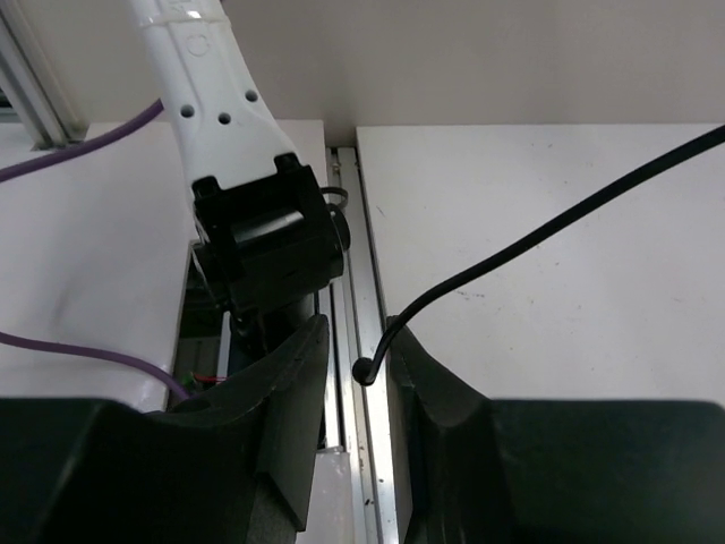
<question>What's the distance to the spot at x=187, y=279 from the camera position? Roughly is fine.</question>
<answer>It's roughly 0.39 m from the lens.</answer>
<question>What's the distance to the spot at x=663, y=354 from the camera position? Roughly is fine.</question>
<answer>It's roughly 0.37 m from the lens.</answer>
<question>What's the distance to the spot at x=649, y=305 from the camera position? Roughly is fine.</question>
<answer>It's roughly 0.40 m from the lens.</answer>
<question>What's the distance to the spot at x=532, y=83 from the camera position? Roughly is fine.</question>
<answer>It's roughly 0.53 m from the lens.</answer>
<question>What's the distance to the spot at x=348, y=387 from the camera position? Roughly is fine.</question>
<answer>It's roughly 0.34 m from the lens.</answer>
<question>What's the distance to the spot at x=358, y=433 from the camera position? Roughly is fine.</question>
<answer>It's roughly 0.31 m from the lens.</answer>
